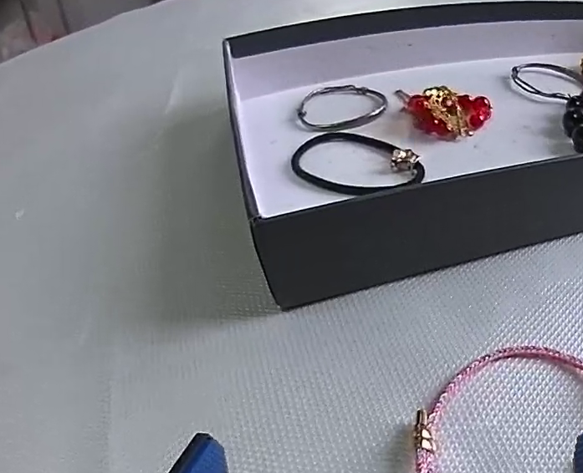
### How far from the camera would you say the tabletop seen at (x=67, y=294) is?
About 0.204 meters

### What distance is there between the tabletop seen at (x=67, y=294) and the shallow dark grey box seen at (x=485, y=227)?
About 0.168 meters

### Okay, point (x=304, y=282) versus point (x=90, y=230): which one's closer to the camera?
Point (x=304, y=282)

### Depth ordering question: the shallow dark grey box seen at (x=485, y=227) in front of point (x=69, y=64) relative to the camera? True or false?
True

### Give the depth of point (x=360, y=368) relative to the camera.
About 0.154 meters

### How far from point (x=90, y=230) is point (x=314, y=414)?
About 0.147 meters

